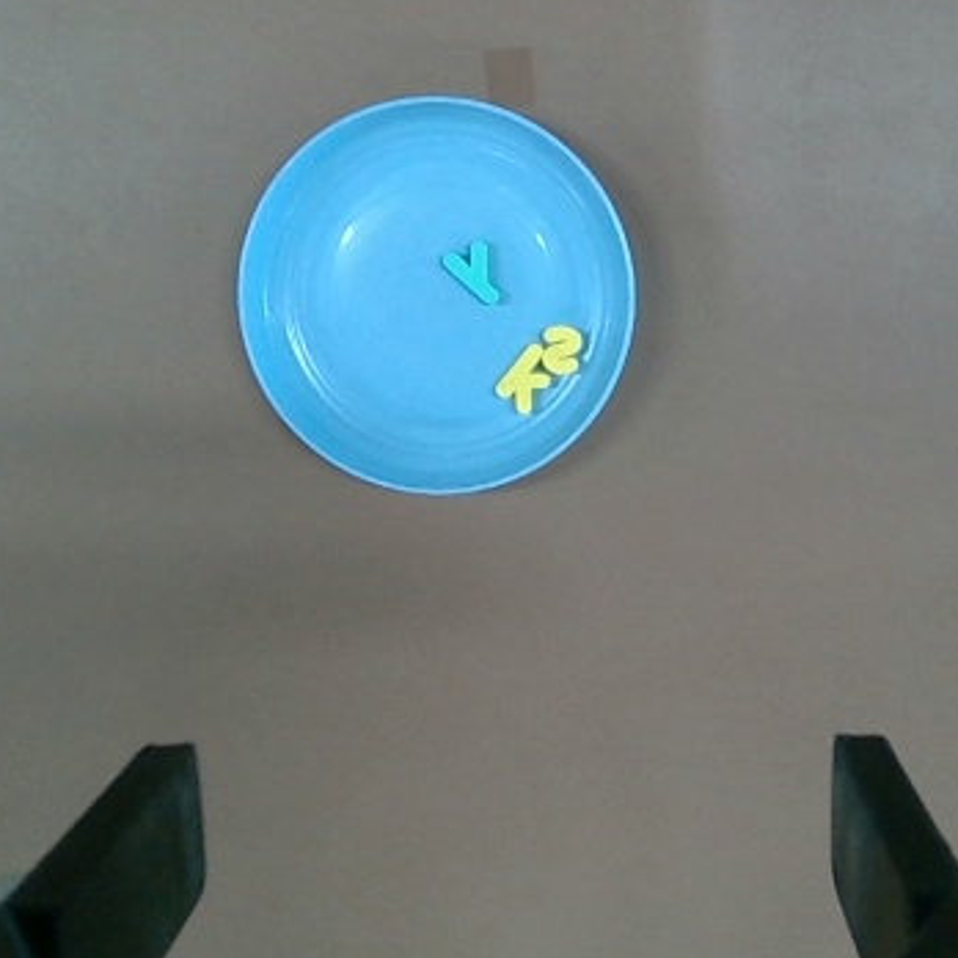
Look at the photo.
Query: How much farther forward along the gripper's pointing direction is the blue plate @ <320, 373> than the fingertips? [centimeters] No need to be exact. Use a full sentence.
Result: The forward distance from the fingertips along the tool axis to the blue plate @ <320, 373> is 39 cm.
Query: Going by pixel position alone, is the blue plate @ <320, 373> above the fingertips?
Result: Yes.
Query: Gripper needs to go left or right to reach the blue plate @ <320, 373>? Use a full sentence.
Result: To center on the blue plate @ <320, 373>, the arm must translate left.
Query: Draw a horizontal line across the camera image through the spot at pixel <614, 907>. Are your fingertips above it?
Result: Yes.
